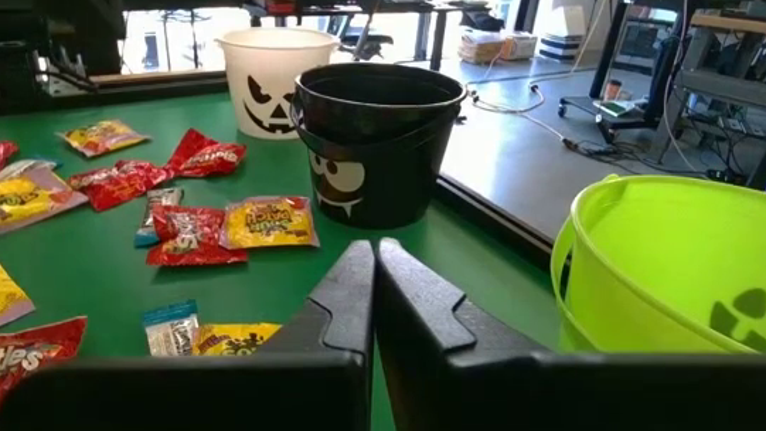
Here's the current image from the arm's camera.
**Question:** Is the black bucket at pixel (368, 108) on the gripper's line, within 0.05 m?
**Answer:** Yep

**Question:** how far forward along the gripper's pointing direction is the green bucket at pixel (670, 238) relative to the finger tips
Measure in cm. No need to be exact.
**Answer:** 13 cm

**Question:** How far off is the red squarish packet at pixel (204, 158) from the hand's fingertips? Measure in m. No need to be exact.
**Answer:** 0.41 m

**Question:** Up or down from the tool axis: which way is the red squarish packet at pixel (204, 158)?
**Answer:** Down

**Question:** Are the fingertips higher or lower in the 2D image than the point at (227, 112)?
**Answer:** Lower

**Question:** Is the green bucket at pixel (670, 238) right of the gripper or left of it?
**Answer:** Right

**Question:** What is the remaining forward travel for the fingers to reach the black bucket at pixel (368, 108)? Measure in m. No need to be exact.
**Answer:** 0.25 m

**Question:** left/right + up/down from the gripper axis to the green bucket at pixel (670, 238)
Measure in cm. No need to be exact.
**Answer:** Right 18 cm, down 6 cm

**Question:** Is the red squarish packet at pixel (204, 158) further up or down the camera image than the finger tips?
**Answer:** Up

